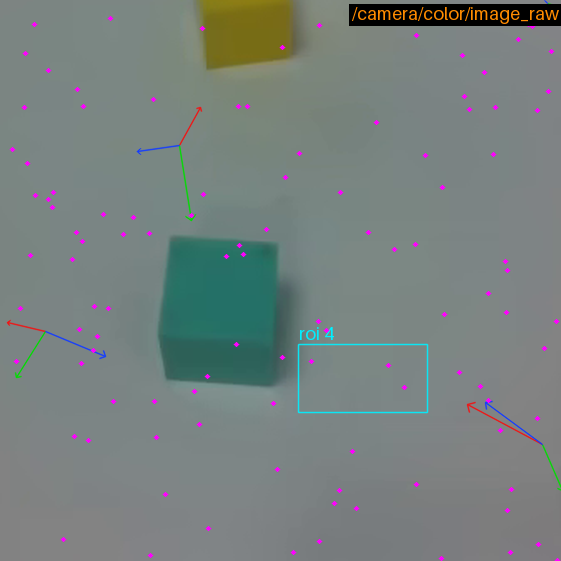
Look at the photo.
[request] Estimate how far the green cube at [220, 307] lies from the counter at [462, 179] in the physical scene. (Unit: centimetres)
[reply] 13 centimetres.
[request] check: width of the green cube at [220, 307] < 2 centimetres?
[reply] No.
